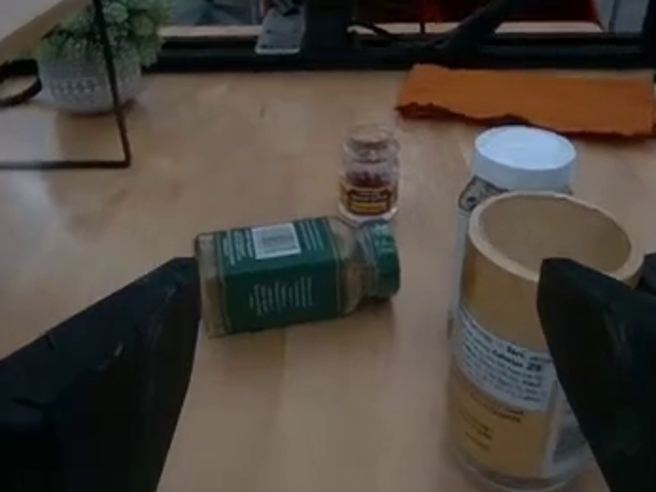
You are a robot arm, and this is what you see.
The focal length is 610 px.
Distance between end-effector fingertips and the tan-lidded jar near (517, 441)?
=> ~0.149 metres
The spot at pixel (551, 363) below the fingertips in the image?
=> yes
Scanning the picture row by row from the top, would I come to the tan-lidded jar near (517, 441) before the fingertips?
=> no
